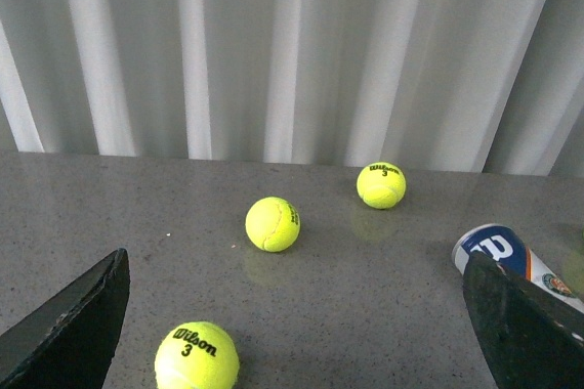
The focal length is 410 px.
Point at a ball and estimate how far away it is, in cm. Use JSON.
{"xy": [196, 364], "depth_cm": 31.2}
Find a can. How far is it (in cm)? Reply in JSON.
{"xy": [496, 241], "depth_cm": 40.5}
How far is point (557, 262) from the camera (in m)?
0.523
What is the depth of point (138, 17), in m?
0.609
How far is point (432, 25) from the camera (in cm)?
59.9
